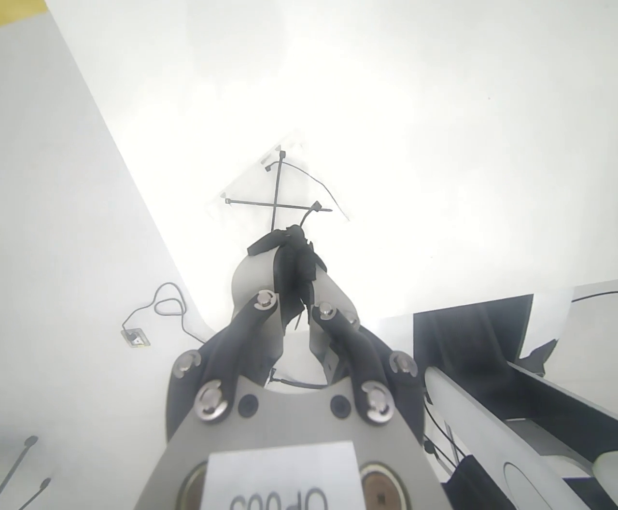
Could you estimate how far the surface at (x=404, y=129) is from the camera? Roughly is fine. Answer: 7 inches.
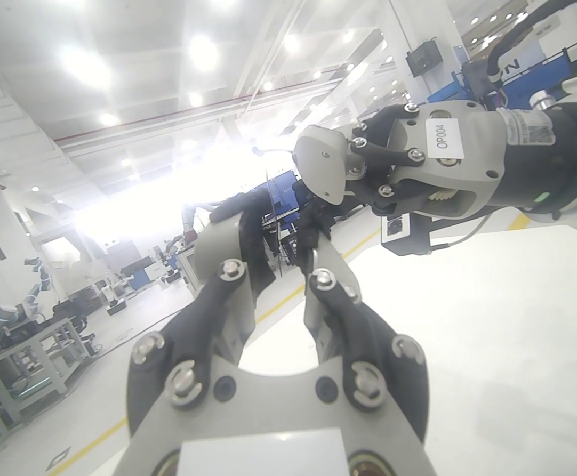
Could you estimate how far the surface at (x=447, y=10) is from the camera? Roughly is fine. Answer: 205 inches.
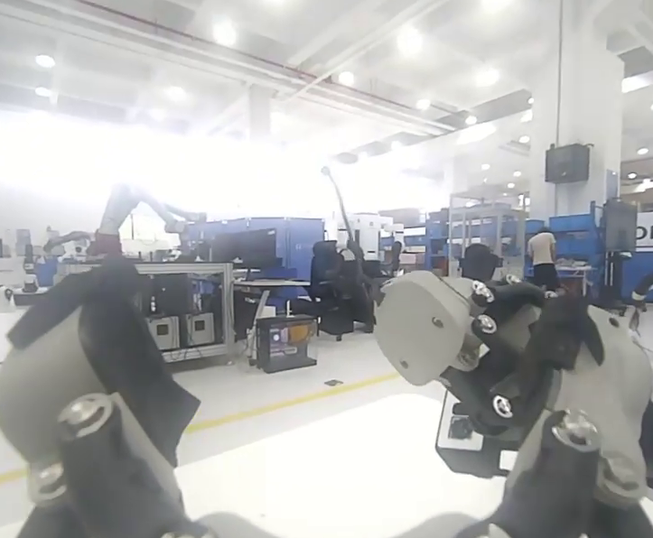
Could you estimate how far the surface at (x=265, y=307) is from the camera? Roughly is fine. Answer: 151 inches.
